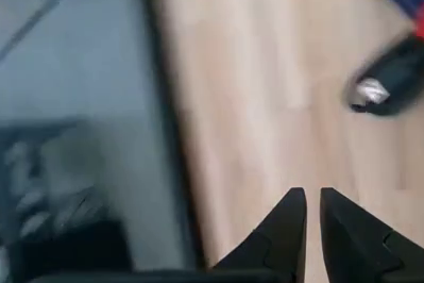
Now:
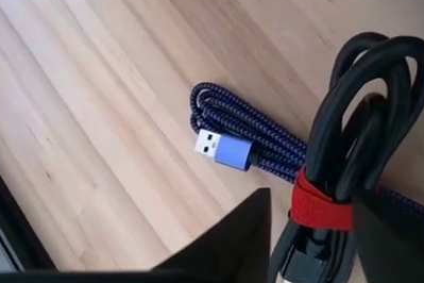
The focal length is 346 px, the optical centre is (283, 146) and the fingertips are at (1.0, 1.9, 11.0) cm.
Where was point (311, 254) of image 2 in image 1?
[406, 61]
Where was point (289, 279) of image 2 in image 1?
[377, 80]
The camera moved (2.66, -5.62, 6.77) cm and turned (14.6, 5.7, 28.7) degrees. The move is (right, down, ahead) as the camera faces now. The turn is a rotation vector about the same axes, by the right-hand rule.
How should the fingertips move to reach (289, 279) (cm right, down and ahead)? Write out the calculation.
Same point in image 1: (377, 80)
Lens distortion: small
With the camera's turn undone = (377, 80) rotated by (-14.6, -5.7, -28.7) degrees = (320, 139)
Parallax in y = 139 - 279 = -140 px
Pixels from centre = 139 - 146 = -7 px
Depth = (focal length * move down - pixels from centre * move ahead) / parallax = (346 * (-5.62) - (-7) * 6.77) / (-140) = (-1944.52 - (-47.39)) / (-140) = -1897.13 / (-140) = 13.6 cm
Right of the camera = (x - centre x) * depth / focal length = (289 - 283) * 13.6 / 346 = 0.2 cm
Down from the camera = (y - centre y) * depth / focal length = (279 - 146) * 13.6 / 346 = 5.2 cm
Offset = (right, down, depth) - fingertips = (0.2, 5.2, 13.6) - (1.0, 1.9, 11.0) = (-0.8, 3.3, 2.6) cm
Between the fingers? no
